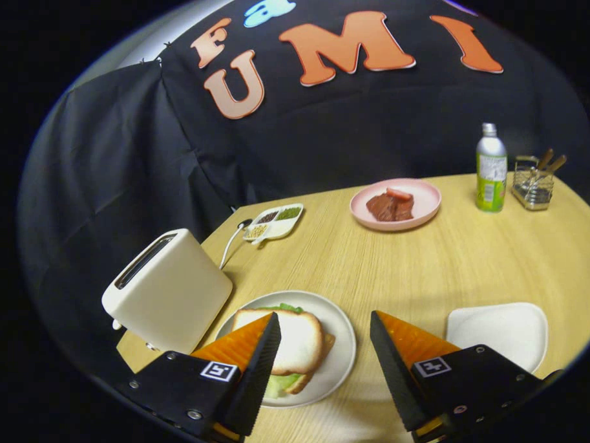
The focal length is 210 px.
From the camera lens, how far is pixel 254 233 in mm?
566

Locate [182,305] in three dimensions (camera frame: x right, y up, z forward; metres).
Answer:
(-0.182, -0.145, 0.275)

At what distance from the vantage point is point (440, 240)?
29.7cm

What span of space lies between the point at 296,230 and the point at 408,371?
0.47 meters

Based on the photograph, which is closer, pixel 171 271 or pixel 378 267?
pixel 171 271

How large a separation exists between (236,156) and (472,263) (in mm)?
985

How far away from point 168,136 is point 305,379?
122.1 centimetres

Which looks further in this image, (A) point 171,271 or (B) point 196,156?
(B) point 196,156

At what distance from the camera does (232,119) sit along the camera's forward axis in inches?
31.04

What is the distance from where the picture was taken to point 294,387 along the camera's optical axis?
0.549 feet

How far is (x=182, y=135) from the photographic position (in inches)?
36.66

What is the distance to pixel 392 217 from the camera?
0.37 m

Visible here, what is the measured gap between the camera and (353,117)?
56.3cm

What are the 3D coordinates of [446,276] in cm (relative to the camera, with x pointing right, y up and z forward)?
(21.2, -8.8, 23.4)

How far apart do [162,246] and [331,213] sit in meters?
0.40

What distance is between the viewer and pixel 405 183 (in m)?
0.48

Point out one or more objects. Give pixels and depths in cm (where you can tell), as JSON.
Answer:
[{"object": "cream toaster", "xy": [165, 289], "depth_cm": 25.7}, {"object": "wire holder", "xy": [533, 183]}, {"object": "green bottle", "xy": [491, 170], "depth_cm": 23.2}, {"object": "white tray", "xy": [499, 329]}, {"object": "pink plate", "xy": [421, 211]}, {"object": "round pale plate", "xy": [338, 326], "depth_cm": 22.3}]

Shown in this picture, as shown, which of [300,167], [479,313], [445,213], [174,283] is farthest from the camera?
[300,167]
